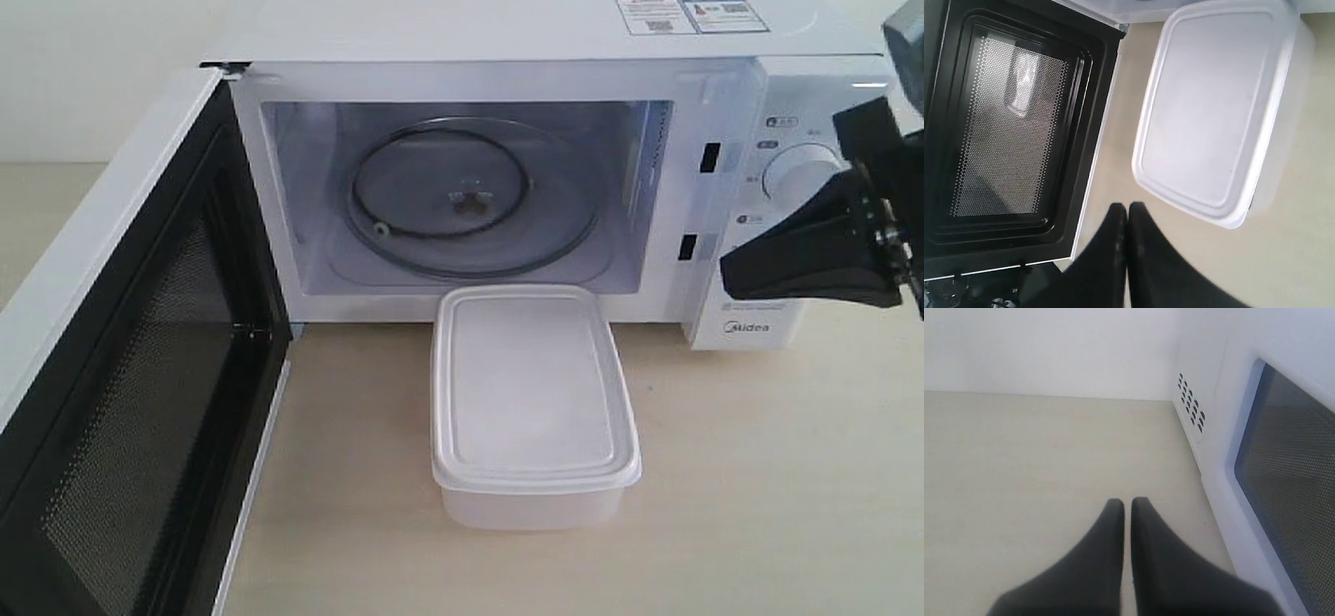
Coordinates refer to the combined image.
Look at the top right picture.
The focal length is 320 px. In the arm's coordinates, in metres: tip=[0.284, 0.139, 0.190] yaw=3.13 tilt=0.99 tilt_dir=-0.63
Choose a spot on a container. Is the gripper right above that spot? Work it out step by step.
Container: pixel (1213, 109)
Spot straight below the gripper: (1327, 210)
Gap right in the picture ≈ -0.061 m
Gap up in the picture ≈ 0.082 m
Picture right, in the arm's axes = (cos(yaw), sin(yaw)) = (cos(3.13), sin(3.13)) = (-1.000, 0.012)
Picture up, in the arm's axes = (-sin(yaw), cos(yaw)) = (-0.012, -1.000)
Move = gap right · picture right + gap up · picture up = -0.061 · (-1.000, 0.012) + 0.082 · (-0.012, -1.000) = (0.060, -0.083) m
Target = tip + move = (0.284, 0.139) + (0.060, -0.083) = (0.344, 0.056) m
Length of the move = √(0.060² + (-0.083)²) = 0.102 m
Lined up (within 0.02 m)? 0.102 ≥ 0.02, so no
